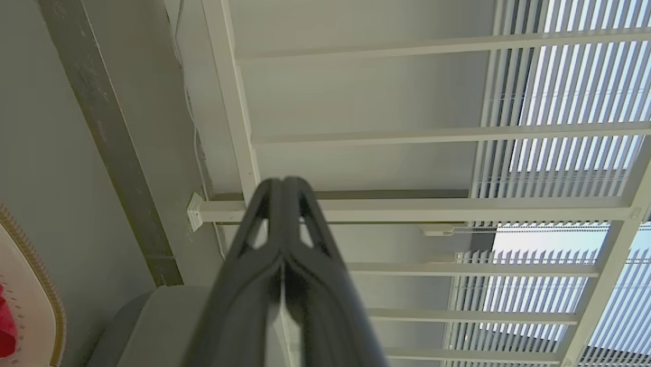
From the camera's point of view, which is nearer: the spot at pixel [135, 89] or the spot at pixel [423, 314]? -> the spot at pixel [135, 89]
Of the spot at pixel [367, 30] and the spot at pixel [452, 329], which one is farther from the camera? -> the spot at pixel [452, 329]
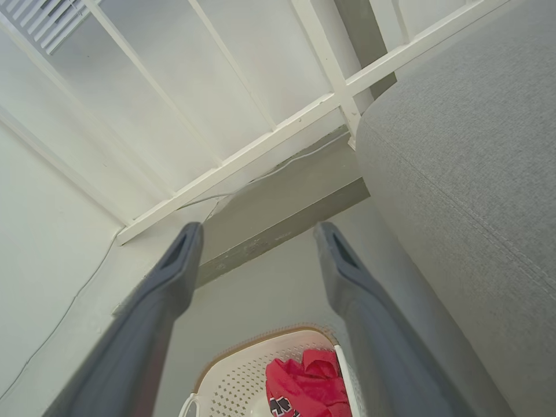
From the camera's point of view, which is nearer: the spot at pixel [374, 19] or the spot at pixel [274, 365]? -> the spot at pixel [274, 365]
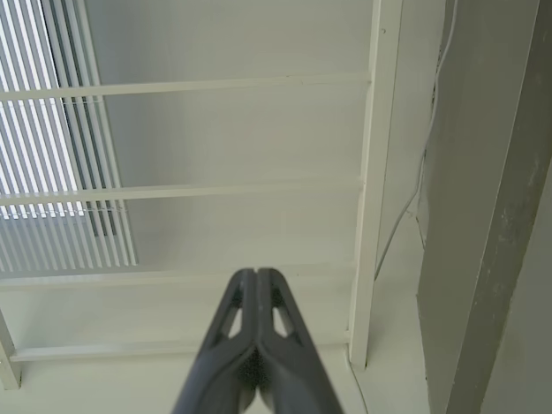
From the camera's point of view, which is nearer: the spot at pixel [385, 136] or the spot at pixel [417, 155]? -> the spot at pixel [385, 136]
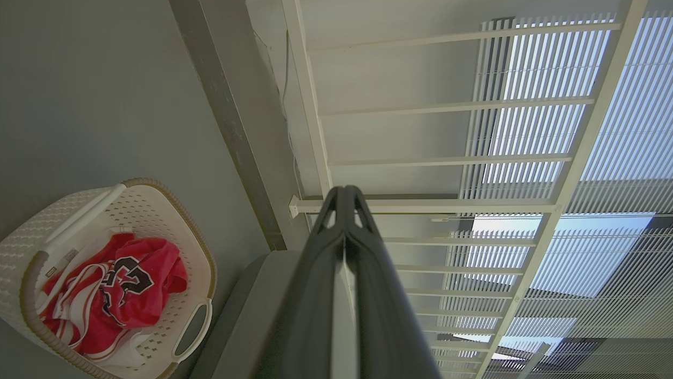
From the camera's point of view, which is nearer: the spot at pixel [250, 337] or the spot at pixel [244, 153]? -> the spot at pixel [250, 337]
